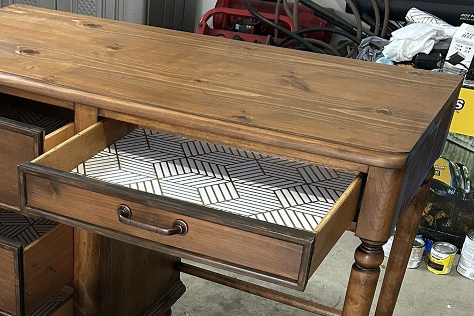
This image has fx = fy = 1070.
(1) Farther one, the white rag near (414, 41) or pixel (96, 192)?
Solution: The white rag near (414, 41) is more distant.
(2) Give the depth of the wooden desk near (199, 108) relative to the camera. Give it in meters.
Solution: That's 2.10 meters.
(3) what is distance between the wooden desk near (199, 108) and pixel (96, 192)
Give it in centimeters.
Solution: My estimate is 27 centimeters.
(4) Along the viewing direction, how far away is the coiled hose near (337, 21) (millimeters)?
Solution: Somewhere near 3357 millimeters.
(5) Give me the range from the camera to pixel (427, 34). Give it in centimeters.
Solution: Roughly 308 centimeters.
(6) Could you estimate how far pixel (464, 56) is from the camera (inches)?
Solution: I'd say 119 inches.
